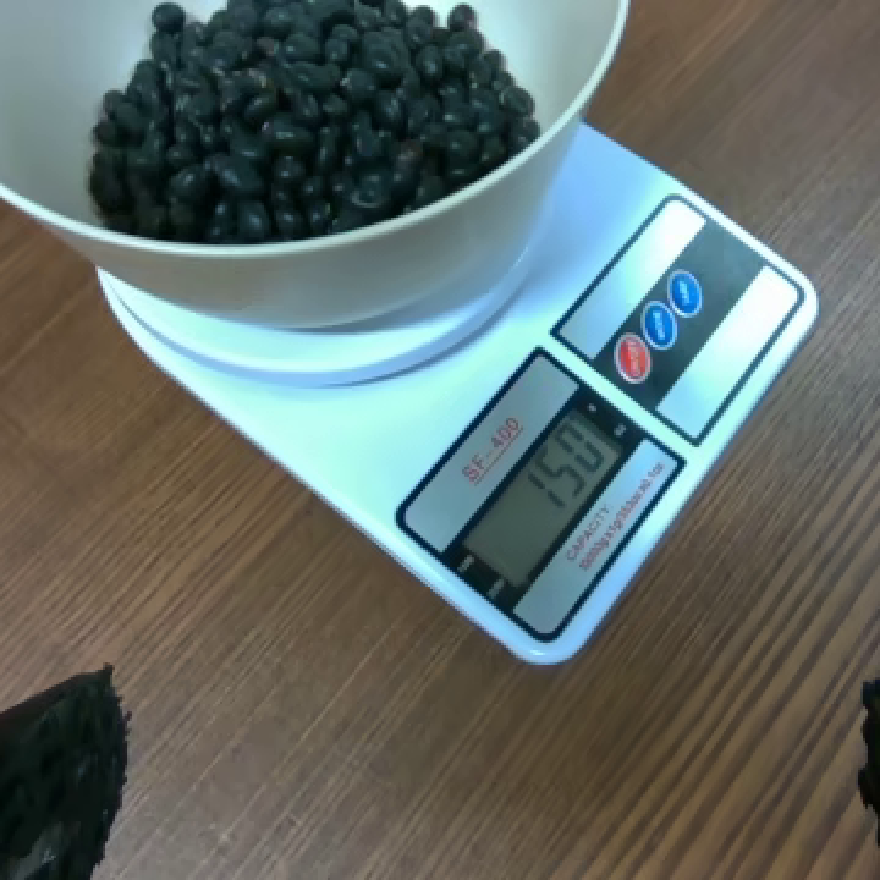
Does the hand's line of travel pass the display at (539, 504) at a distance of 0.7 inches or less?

no

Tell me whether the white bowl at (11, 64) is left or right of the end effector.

left

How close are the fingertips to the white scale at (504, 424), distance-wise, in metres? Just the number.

0.140

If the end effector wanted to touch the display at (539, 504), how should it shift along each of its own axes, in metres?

0.009 to the right, 0.042 down, 0.123 forward

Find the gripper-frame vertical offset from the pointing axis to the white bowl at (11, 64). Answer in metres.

0.071 up

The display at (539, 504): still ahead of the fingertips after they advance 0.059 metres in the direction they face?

yes

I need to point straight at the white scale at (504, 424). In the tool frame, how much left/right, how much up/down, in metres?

0.001 to the left, 0.024 down

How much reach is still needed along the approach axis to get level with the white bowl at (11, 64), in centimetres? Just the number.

15.7

